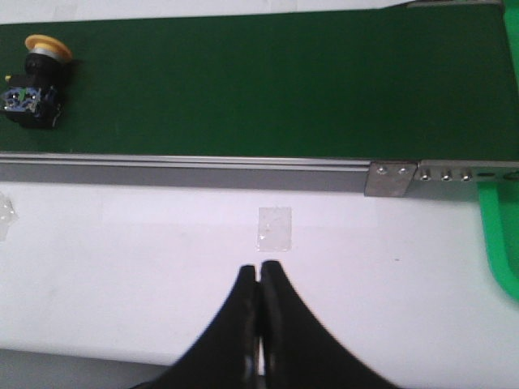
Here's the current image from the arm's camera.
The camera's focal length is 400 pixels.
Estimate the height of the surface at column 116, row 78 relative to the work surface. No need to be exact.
around 7 cm

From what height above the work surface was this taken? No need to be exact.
around 34 cm

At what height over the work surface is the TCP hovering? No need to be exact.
around 22 cm

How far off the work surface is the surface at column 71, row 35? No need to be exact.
around 7 cm

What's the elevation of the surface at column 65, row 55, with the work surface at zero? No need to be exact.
around 8 cm

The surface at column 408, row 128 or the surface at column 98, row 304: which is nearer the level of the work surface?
the surface at column 98, row 304

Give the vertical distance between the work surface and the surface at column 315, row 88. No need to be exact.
around 7 cm

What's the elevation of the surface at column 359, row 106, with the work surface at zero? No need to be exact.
around 7 cm

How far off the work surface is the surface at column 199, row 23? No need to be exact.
around 7 cm

